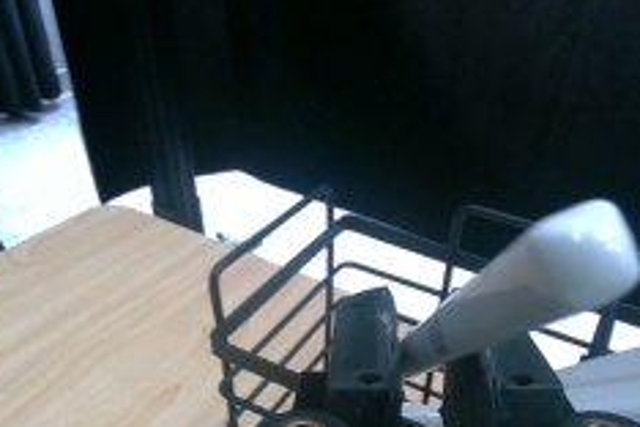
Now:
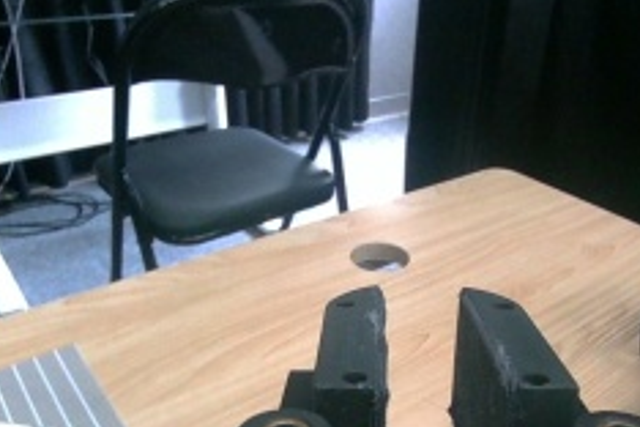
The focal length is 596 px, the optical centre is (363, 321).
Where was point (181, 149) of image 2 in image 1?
out of view
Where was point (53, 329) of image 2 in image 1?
out of view
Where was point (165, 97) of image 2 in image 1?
out of view
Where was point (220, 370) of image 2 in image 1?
out of view
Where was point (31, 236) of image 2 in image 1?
out of view
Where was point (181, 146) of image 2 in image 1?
out of view
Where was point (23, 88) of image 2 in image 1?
out of view
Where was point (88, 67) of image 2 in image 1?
out of view
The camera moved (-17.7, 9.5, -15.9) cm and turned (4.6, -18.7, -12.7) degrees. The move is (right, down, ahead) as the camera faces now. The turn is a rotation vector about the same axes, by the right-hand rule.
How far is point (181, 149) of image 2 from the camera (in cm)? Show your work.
Same point in image 1: out of view, so can't triangulate
Depth by eye ~ 117.9 cm
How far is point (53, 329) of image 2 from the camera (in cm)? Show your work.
Same point in image 1: out of view, so can't triangulate
Depth by eye ~ 40.4 cm
